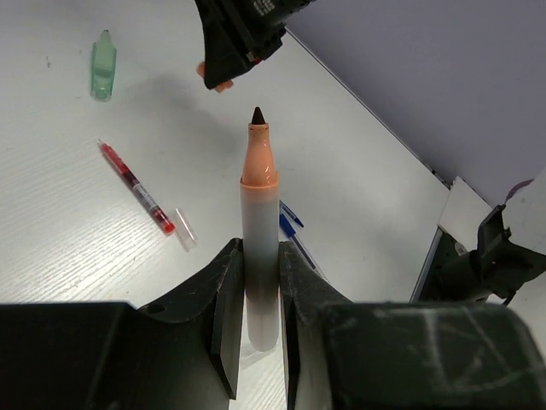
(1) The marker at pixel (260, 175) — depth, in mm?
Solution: 117 millimeters
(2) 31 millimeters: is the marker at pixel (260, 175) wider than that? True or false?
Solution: False
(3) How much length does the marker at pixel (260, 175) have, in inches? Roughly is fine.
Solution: 4 inches
